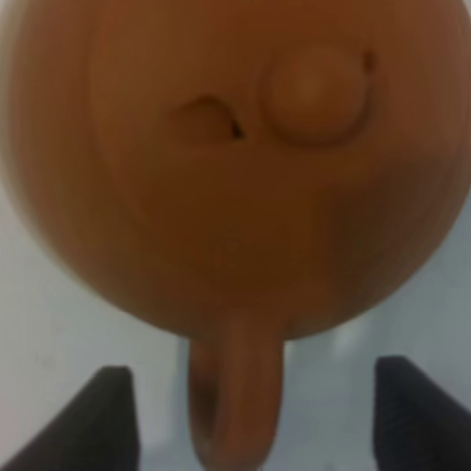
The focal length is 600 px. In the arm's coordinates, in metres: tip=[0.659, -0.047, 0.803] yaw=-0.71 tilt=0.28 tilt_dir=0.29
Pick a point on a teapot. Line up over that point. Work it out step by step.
Teapot: pixel (239, 164)
Where the gripper would land: (242, 384)
Offset right in the image ≈ -0.007 m
Offset up in the image ≈ 0.045 m
Image right, in the arm's axes = (cos(yaw), sin(yaw)) = (cos(-0.71), sin(-0.71)) = (0.758, -0.652)
Image up, in the arm's axes = (-sin(yaw), cos(yaw)) = (0.652, 0.758)
Move = offset right × image right + offset up × image up = -0.007 × (0.758, -0.652) + 0.045 × (0.652, 0.758) = (0.024, 0.039) m
Target = tip + move = (0.659, -0.047) + (0.024, 0.039) = (0.683, -0.008) m
Distance to move = √(0.024² + 0.039²) = 0.046 m
Lined up before the move (within 0.02 m)? 0.046 ≥ 0.02, so no
